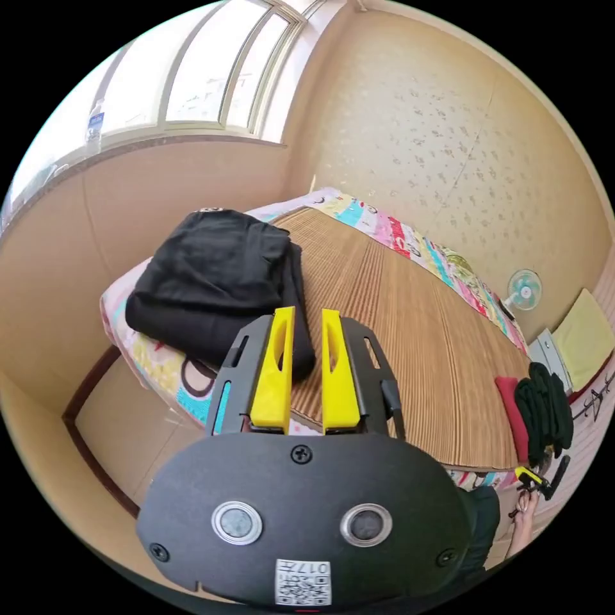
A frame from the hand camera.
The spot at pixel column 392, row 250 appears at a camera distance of 36.9 inches.
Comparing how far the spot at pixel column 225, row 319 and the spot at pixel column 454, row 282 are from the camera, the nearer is the spot at pixel column 225, row 319.
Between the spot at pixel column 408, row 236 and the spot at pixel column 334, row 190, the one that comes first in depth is the spot at pixel column 408, row 236.
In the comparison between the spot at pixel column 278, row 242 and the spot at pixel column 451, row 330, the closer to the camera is the spot at pixel column 278, row 242.
